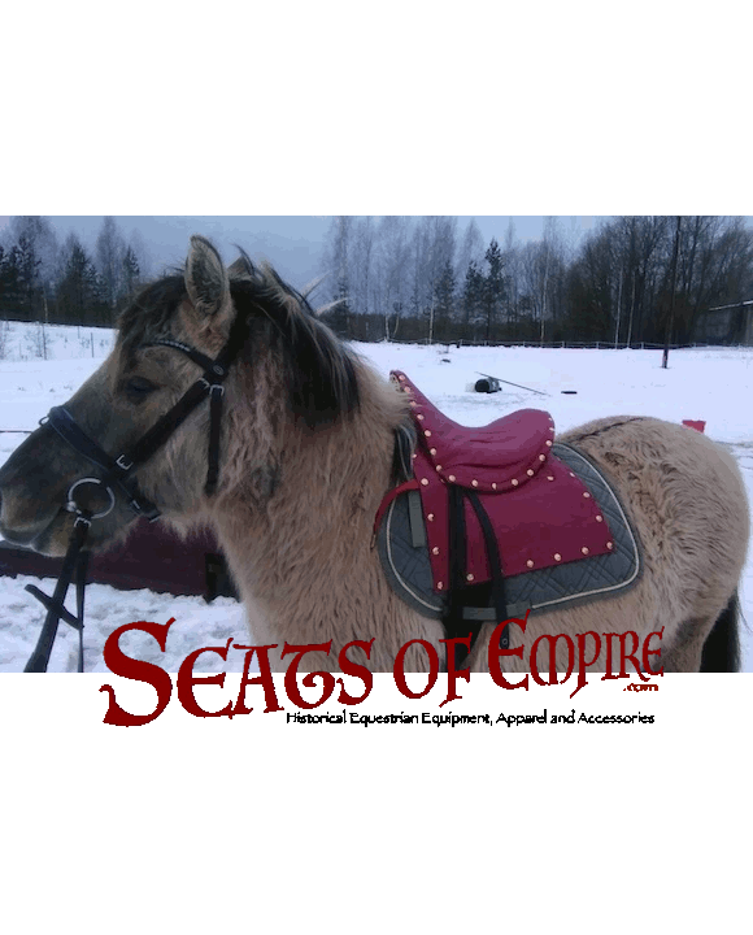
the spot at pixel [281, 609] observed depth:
121 centimeters
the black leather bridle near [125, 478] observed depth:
114 centimeters
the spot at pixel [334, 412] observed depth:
121 centimeters
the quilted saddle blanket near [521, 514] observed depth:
126 centimeters
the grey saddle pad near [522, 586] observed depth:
124 centimeters
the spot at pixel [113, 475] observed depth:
113 centimeters
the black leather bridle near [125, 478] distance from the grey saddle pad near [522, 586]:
83 centimeters
